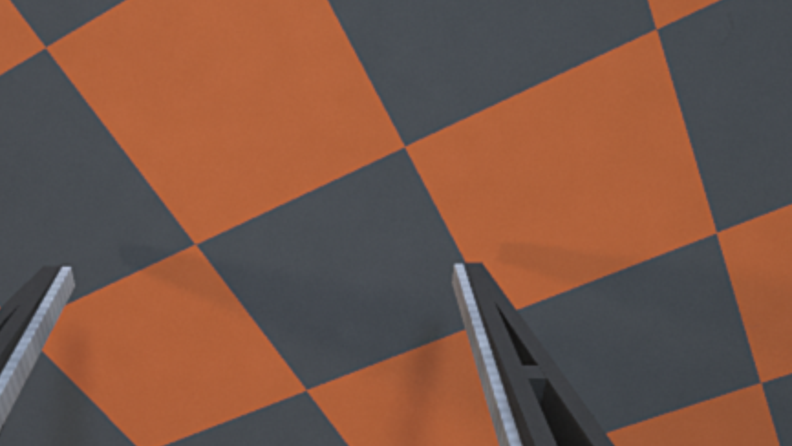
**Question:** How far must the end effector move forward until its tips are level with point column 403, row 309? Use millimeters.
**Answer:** Approx. 11 millimeters.

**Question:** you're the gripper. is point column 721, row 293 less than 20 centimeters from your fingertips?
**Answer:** Yep.

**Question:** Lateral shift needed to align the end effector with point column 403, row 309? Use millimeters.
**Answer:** Right by 26 millimeters.

